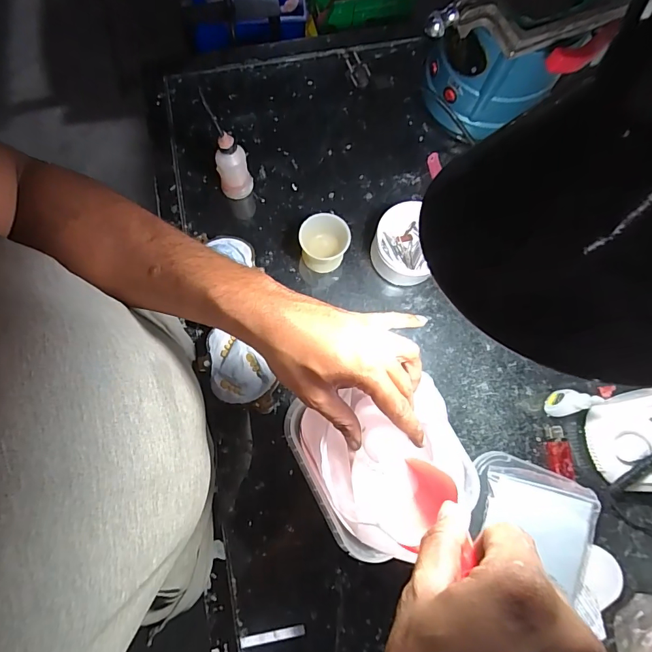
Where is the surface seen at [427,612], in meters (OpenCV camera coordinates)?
(0.039, 0.111, 0.169)

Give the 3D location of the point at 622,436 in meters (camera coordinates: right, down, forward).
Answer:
(0.324, 0.121, 0.489)

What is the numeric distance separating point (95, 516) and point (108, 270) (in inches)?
7.04

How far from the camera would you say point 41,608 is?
172mm

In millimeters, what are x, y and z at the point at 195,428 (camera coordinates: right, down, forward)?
(-104, 82, 334)

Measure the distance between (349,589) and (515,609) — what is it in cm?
39.0

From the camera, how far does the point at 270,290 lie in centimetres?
31.6

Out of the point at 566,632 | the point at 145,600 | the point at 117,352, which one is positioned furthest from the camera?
the point at 145,600

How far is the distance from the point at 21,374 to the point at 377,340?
0.236m

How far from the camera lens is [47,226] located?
0.980 ft

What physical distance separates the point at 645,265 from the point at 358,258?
42.1cm

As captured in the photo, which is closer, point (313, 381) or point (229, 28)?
point (313, 381)

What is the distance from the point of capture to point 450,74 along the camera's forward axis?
541mm

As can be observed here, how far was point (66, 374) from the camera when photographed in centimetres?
20.5

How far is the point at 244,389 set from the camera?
1.643 feet

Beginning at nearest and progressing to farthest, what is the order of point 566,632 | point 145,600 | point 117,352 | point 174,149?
point 566,632, point 117,352, point 145,600, point 174,149

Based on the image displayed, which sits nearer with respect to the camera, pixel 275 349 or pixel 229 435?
pixel 275 349

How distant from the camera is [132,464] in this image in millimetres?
242

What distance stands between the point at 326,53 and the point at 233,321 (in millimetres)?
514

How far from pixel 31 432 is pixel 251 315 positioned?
0.156 metres

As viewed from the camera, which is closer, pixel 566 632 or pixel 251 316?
pixel 566 632

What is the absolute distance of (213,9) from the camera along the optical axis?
2.061ft

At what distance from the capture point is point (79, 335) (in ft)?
0.719
